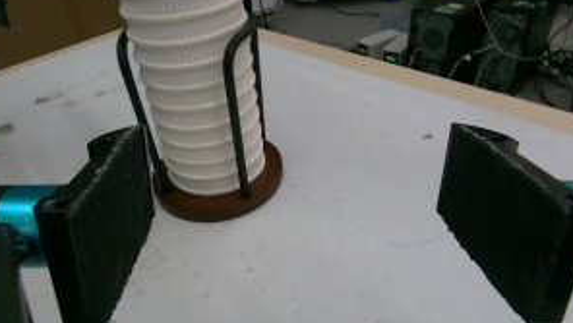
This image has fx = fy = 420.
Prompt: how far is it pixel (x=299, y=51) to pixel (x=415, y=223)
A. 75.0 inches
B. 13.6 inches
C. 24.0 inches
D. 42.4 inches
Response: B. 13.6 inches

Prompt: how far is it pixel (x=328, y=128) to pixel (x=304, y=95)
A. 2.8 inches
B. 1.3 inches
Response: A. 2.8 inches

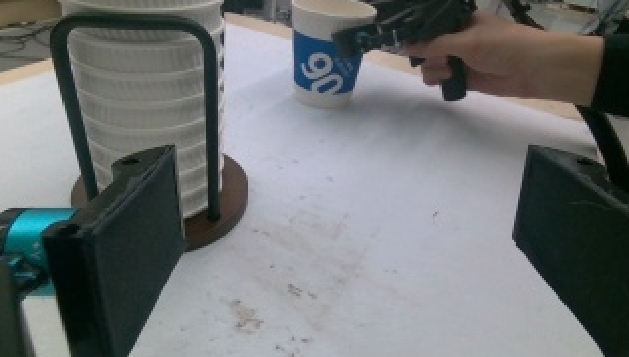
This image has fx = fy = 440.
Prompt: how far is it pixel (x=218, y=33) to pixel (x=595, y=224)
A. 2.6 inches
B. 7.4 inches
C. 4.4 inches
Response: B. 7.4 inches

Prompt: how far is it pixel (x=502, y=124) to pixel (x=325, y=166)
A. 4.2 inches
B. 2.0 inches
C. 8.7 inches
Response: C. 8.7 inches

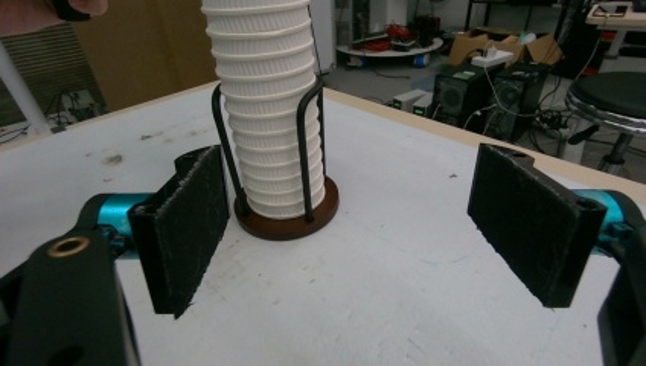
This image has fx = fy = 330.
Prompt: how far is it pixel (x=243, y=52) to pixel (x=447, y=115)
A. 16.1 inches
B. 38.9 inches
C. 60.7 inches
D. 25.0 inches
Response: C. 60.7 inches

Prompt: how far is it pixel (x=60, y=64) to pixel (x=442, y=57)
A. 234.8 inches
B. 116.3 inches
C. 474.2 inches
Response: B. 116.3 inches

